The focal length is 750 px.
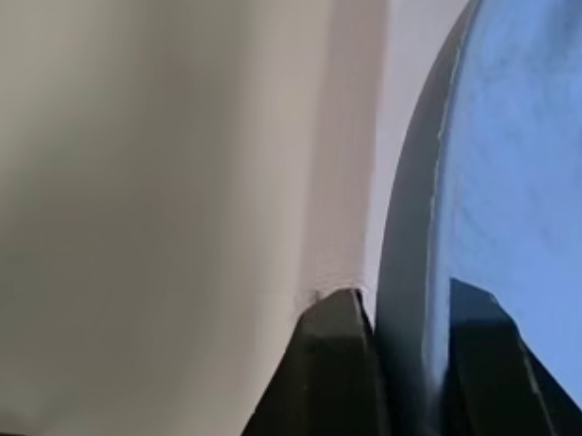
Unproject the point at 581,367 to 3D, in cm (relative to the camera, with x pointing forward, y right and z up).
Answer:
(13.8, 5.5, -2.8)

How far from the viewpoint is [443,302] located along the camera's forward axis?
0.075 meters

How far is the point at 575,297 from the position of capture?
0.140 metres

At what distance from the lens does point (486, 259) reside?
0.123m

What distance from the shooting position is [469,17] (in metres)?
0.100

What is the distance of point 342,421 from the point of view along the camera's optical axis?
66 millimetres

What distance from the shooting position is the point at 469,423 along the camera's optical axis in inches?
2.57

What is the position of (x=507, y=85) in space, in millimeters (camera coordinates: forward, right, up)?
(132, 38, 23)

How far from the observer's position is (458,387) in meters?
0.070

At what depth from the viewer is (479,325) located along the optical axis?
3.00 inches

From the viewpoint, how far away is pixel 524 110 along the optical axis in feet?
0.445

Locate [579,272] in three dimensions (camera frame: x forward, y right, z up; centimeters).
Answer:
(14.2, 5.6, -1.1)

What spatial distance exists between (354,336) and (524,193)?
0.070 metres
